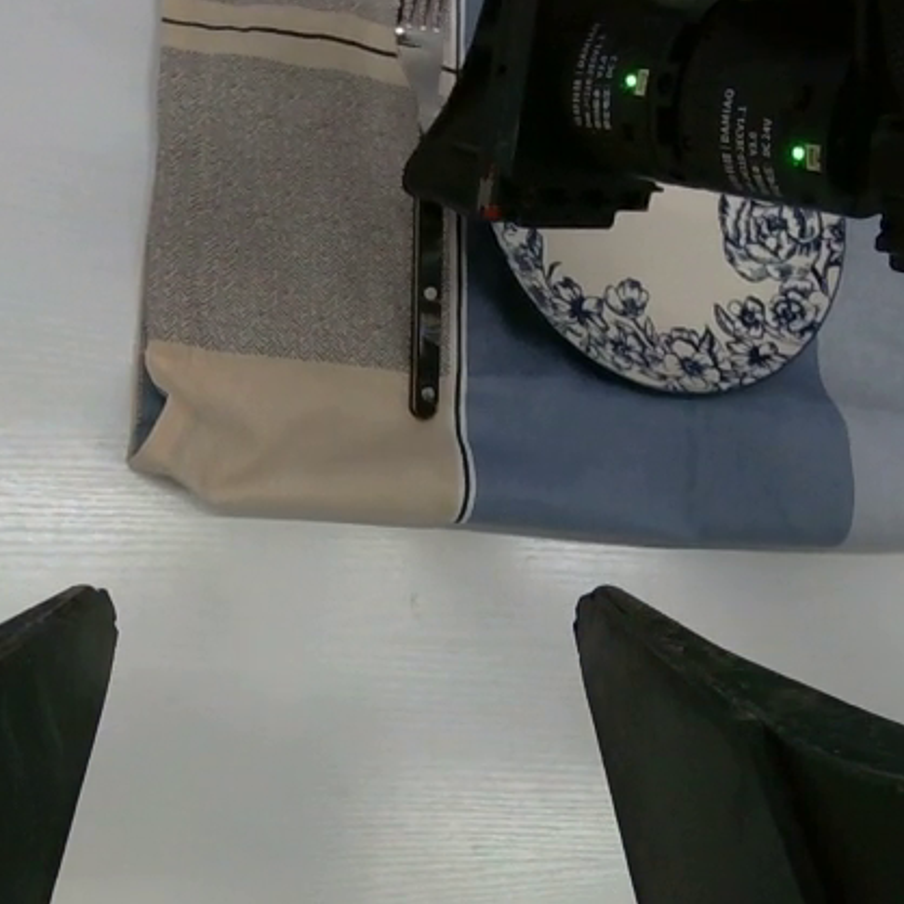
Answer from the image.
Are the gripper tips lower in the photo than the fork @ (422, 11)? Yes.
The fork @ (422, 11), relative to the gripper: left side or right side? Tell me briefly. The answer is right.
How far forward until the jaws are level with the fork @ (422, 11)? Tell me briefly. 0.375 metres along the approach axis.
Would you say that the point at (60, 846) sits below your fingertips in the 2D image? Yes.
